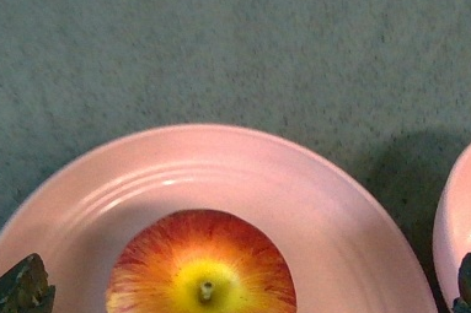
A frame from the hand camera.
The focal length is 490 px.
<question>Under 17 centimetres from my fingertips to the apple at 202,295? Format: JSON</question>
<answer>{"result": true}</answer>
